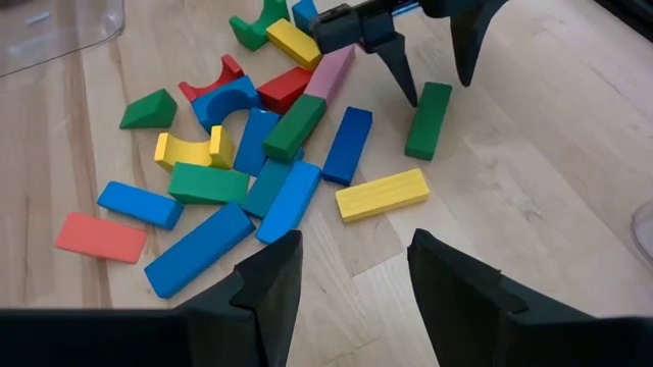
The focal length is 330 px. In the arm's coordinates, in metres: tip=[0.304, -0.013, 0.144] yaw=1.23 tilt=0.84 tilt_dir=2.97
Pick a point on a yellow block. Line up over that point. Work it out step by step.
Yellow block: at (400, 190)
Spot straight below the gripper: (383, 300)
Gap right in the picture ≈ 0.021 m
Gap up in the picture ≈ 0.082 m
Picture right, in the arm's axes = (cos(yaw), sin(yaw)) = (cos(1.23), sin(1.23)) = (0.334, 0.942)
Picture up, in the arm's axes = (-sin(yaw), cos(yaw)) = (-0.942, 0.334)
Move = gap right × picture right + gap up × picture up = 0.021 × (0.334, 0.942) + 0.082 × (-0.942, 0.334) = (-0.070, 0.047) m
Target = tip + move = (0.304, -0.013) + (-0.070, 0.047) = (0.234, 0.034) m
Distance to move = √((-0.070)² + 0.047²) = 0.084 m
Lined up before the move (within 0.02 m)? 0.084 ≥ 0.02, so no
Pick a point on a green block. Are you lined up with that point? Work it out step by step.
Green block: at (434, 100)
Spot straight below the gripper: (383, 300)
Gap right in the picture ≈ 0.058 m
Gap up in the picture ≈ 0.167 m
Picture right, in the arm's axes = (cos(yaw), sin(yaw)) = (cos(1.23), sin(1.23)) = (0.334, 0.942)
Picture up, in the arm's axes = (-sin(yaw), cos(yaw)) = (-0.942, 0.334)
Move = gap right × picture right + gap up × picture up = 0.058 × (0.334, 0.942) + 0.167 × (-0.942, 0.334) = (-0.138, 0.110) m
Target = tip + move = (0.304, -0.013) + (-0.138, 0.110) = (0.166, 0.097) m
Distance to move = √((-0.138)² + 0.110²) = 0.176 m
Lined up (within 0.02 m)? 0.176 ≥ 0.02, so no
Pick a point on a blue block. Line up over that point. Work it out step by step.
Blue block: at (176, 268)
Spot straight below the gripper: (383, 300)
Gap right in the picture ≈ -0.157 m
Gap up in the picture ≈ 0.025 m
Picture right, in the arm's axes = (cos(yaw), sin(yaw)) = (cos(1.23), sin(1.23)) = (0.334, 0.942)
Picture up, in the arm's axes = (-sin(yaw), cos(yaw)) = (-0.942, 0.334)
Move = gap right × picture right + gap up × picture up = -0.157 × (0.334, 0.942) + 0.025 × (-0.942, 0.334) = (-0.076, -0.140) m
Target = tip + move = (0.304, -0.013) + (-0.076, -0.140) = (0.228, -0.153) m
Distance to move = √((-0.076)² + (-0.140)²) = 0.159 m
Lined up before the move (within 0.02 m)? 0.159 ≥ 0.02, so no
